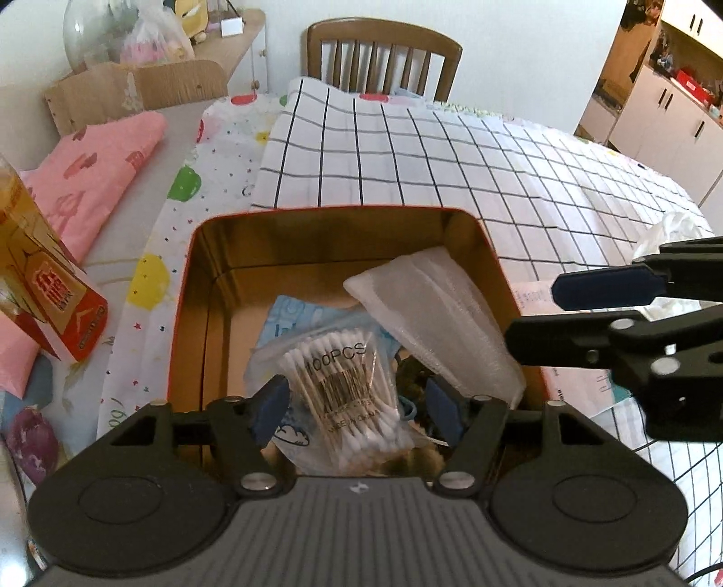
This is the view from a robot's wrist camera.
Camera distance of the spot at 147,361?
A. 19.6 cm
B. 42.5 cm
A
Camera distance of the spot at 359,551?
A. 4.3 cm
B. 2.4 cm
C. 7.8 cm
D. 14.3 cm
A
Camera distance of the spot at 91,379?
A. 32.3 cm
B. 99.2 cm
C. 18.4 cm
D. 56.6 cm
C
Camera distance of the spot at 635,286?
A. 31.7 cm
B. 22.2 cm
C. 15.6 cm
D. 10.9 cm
D
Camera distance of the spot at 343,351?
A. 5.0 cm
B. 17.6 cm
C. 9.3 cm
B
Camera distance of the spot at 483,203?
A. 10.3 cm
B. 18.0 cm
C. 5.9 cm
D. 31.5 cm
D
